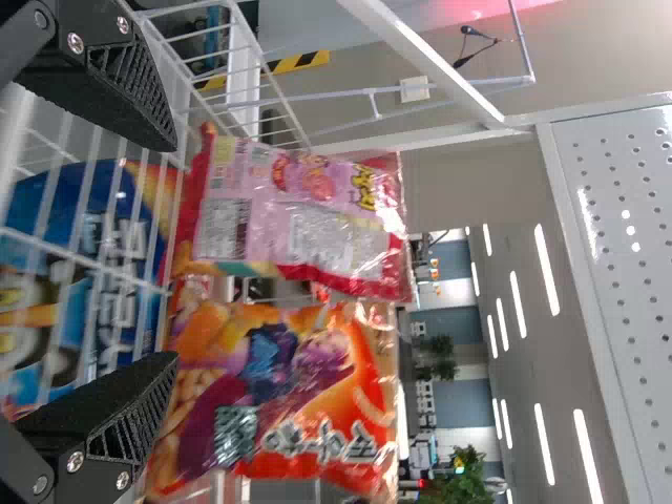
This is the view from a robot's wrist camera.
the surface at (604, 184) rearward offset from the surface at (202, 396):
3.4 inches
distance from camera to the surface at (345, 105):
67.6 inches
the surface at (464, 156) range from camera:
66.6 inches
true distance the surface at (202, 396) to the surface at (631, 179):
16.6 inches
